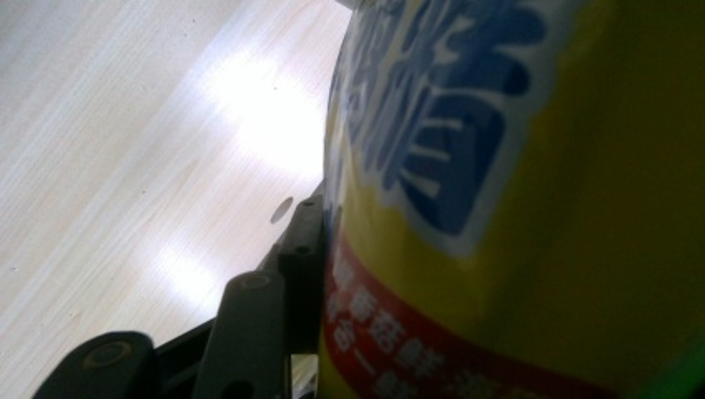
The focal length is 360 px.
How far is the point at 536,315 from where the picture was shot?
0.05 meters

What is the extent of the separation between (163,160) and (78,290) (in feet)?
0.34

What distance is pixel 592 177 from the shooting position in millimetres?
47

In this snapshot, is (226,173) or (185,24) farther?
(226,173)

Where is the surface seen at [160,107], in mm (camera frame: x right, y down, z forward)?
(-112, -54, 211)

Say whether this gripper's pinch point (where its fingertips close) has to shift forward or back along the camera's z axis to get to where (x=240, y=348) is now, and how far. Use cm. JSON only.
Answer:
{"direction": "back", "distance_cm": 4.9}

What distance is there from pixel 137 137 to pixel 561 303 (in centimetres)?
22.7

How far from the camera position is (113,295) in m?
0.26

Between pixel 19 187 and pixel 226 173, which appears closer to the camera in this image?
pixel 19 187

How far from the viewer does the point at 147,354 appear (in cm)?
6.3

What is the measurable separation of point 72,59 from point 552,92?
19.2 centimetres

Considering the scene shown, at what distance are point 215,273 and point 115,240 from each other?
0.373 feet

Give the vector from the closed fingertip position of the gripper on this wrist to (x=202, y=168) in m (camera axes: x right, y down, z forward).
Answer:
(-0.116, -0.028, 0.146)

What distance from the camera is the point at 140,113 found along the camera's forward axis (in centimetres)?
20.3

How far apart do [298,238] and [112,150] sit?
16.4 centimetres

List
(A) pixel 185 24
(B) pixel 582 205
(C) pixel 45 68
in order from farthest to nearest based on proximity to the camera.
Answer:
(A) pixel 185 24, (C) pixel 45 68, (B) pixel 582 205

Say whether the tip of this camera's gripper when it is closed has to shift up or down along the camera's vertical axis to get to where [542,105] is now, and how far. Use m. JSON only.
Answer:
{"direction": "up", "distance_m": 0.019}

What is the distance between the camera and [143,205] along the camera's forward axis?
0.24 meters

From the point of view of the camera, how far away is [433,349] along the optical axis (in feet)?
0.19

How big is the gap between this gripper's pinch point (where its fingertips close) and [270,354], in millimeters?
59

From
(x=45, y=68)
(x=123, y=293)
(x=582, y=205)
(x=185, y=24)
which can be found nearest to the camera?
(x=582, y=205)

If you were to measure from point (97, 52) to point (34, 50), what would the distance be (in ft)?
0.08

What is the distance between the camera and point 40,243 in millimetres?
201

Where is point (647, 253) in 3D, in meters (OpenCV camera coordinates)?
(0.039, 0.007, 0.047)

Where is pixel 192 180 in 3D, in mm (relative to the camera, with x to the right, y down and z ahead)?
(-114, -13, 257)

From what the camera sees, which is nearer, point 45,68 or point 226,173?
point 45,68

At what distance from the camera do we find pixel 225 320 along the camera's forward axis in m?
0.07
